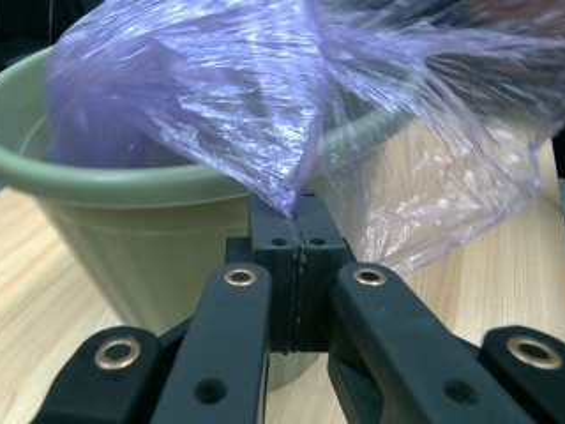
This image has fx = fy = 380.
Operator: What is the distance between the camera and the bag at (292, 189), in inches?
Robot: Approximately 3.9 inches
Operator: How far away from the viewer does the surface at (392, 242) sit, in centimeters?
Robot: Approximately 16.2 centimeters
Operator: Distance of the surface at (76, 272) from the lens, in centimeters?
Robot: Approximately 34.3 centimeters
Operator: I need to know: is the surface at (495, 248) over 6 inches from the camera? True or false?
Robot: True
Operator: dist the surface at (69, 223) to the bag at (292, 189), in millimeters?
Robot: Approximately 96 millimeters
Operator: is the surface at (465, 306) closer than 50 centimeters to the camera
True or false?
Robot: True
